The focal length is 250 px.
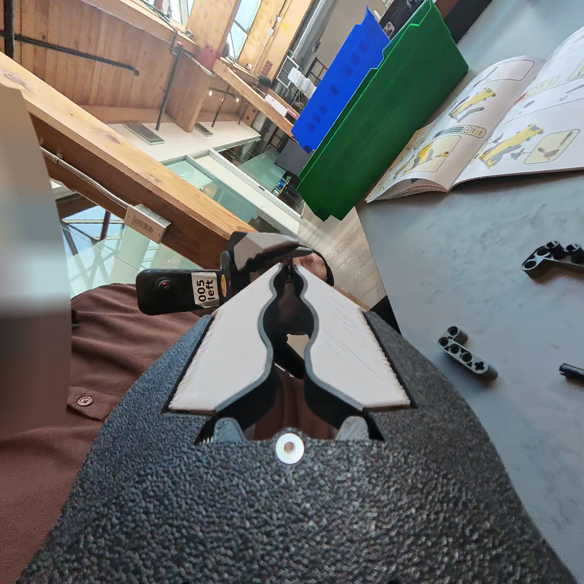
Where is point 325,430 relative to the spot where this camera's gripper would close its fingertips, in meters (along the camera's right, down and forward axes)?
(0.039, 0.175, 0.132)

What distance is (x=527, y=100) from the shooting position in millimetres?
188

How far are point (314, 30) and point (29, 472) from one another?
277.62 inches

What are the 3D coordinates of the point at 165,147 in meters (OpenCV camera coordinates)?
(-1.972, -2.262, 3.824)

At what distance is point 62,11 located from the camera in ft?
7.702

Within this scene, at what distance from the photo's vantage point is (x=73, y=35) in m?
2.545

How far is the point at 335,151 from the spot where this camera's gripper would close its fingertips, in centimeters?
32.1

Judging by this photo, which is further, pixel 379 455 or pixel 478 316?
pixel 478 316

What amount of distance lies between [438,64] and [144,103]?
5.250 m

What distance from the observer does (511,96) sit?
0.703ft

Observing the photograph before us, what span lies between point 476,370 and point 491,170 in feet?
0.505

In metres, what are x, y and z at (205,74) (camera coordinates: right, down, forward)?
(-1.478, -3.705, 4.171)

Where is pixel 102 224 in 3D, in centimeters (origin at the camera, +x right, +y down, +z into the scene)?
(-284.0, -101.6, 366.3)

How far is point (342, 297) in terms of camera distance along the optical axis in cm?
10.7

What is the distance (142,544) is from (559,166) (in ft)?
0.780

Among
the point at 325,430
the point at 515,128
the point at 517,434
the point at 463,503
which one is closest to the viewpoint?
the point at 463,503

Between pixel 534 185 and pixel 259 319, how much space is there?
19.5cm

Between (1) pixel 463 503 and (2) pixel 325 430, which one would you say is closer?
(1) pixel 463 503

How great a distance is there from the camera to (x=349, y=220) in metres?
2.718

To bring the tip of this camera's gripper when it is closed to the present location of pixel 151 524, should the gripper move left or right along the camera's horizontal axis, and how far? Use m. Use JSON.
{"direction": "left", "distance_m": 0.023}

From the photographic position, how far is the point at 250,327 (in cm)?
8.9

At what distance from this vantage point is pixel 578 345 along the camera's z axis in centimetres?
9.9

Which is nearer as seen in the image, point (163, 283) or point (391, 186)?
point (163, 283)

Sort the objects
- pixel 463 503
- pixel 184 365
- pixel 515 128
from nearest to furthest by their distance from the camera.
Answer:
pixel 463 503 → pixel 184 365 → pixel 515 128

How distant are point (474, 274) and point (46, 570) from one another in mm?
205

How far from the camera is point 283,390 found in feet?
1.037

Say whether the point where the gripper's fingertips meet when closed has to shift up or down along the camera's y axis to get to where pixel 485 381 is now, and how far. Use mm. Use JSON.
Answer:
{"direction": "down", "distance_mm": 58}
